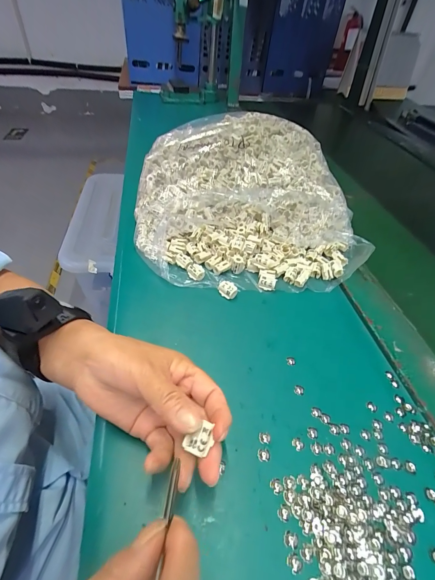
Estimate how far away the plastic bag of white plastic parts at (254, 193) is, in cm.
48.2
